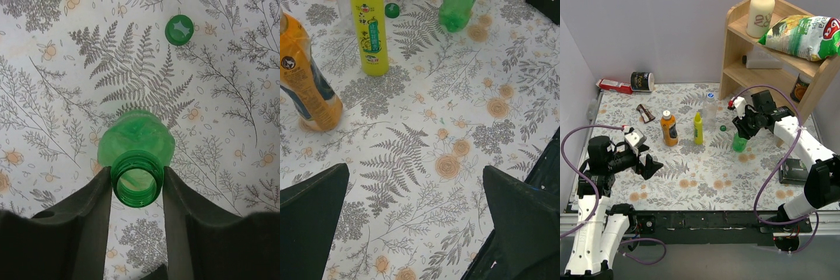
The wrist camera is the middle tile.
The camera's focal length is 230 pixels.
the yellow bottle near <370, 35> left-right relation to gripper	Left
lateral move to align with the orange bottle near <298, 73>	Left by 5 inches
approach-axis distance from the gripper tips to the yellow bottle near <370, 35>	10 inches
